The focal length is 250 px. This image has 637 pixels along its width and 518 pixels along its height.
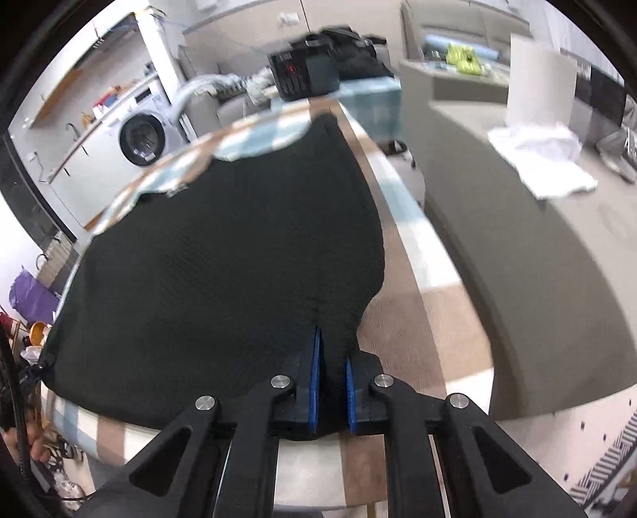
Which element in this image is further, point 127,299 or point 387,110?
point 387,110

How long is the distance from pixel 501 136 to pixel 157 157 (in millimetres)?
2378

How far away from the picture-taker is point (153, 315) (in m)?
0.184

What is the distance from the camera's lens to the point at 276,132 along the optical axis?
424 mm

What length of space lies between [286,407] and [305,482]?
0.086 metres

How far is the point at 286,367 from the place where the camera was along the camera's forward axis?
0.301 feet

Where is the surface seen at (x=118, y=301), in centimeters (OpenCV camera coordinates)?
(-24.5, 3.2, 20.6)

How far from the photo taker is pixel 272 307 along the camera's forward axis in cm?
16.8

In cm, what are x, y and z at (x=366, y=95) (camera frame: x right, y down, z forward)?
(16.0, -74.4, 82.0)

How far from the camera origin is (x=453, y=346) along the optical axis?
0.132 m

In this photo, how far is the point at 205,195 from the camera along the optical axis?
0.952 ft

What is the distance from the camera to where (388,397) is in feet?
0.232

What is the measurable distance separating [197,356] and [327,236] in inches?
5.38

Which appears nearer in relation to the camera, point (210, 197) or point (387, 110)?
point (210, 197)

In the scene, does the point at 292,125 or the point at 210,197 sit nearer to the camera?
the point at 210,197

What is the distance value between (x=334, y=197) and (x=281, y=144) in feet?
0.784

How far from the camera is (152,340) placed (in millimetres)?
168
